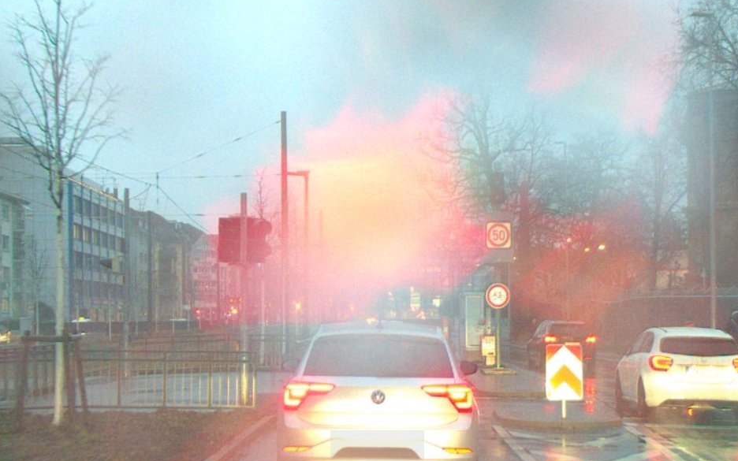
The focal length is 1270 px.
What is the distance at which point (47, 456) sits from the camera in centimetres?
1296

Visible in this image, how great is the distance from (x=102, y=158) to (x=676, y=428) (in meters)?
8.72

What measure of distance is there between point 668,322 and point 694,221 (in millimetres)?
1435

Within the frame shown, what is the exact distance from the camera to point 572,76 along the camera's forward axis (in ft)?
104

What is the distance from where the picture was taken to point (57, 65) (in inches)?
654

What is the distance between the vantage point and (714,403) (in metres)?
19.3

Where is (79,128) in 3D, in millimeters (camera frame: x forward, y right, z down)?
(16864, -3779, -1264)

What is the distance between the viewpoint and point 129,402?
1980cm

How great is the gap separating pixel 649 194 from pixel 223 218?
754 centimetres

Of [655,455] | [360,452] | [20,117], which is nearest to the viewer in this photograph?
[360,452]

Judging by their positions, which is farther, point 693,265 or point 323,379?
point 693,265

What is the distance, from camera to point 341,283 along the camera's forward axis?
10017 millimetres

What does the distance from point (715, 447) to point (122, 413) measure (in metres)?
9.07

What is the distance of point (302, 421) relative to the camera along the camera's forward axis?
32.4 feet

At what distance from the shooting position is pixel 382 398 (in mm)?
9722

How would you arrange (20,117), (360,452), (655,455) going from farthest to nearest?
1. (655,455)
2. (20,117)
3. (360,452)

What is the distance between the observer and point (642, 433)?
17858 mm

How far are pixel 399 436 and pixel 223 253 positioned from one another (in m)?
12.5

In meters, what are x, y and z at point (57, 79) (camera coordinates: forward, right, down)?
(16.94, -4.06, -1.88)

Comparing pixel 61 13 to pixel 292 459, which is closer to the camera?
pixel 292 459

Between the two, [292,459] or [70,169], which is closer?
[292,459]

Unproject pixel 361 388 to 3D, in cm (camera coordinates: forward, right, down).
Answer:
(983, -6, 116)

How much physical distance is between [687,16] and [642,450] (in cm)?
584
